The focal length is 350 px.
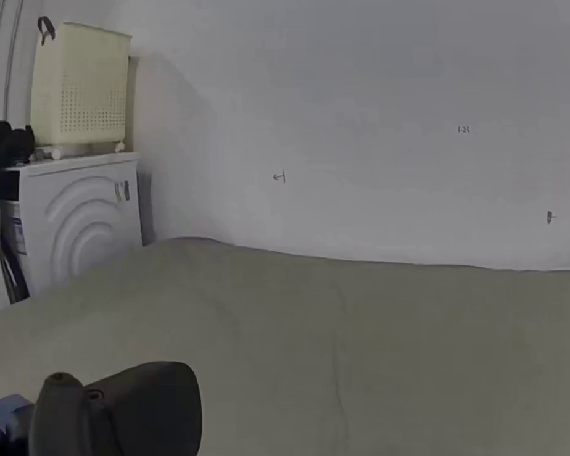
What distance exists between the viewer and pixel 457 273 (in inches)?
38.07

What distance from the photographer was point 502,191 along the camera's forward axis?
0.99 m

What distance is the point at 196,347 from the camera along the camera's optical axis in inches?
25.58

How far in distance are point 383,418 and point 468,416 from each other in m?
0.12

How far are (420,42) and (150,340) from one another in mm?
1127

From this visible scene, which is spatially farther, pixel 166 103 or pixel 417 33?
pixel 166 103

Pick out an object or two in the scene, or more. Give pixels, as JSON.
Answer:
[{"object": "cream laundry basket", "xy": [81, 86]}]

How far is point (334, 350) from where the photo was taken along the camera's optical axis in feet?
2.07

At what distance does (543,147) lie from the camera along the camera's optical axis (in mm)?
903

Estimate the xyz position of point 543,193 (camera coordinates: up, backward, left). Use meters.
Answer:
(0.110, -0.934, -0.845)

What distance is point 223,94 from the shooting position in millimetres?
1276

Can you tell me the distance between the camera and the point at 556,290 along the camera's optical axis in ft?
2.48

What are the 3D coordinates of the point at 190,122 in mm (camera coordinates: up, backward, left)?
(405, -1353, 391)

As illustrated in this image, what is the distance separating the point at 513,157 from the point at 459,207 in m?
0.25

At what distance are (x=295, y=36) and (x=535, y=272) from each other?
1155mm

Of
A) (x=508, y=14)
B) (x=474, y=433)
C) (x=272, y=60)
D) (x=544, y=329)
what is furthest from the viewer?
(x=272, y=60)

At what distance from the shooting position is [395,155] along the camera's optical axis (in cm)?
109.2

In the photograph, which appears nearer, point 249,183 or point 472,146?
point 472,146
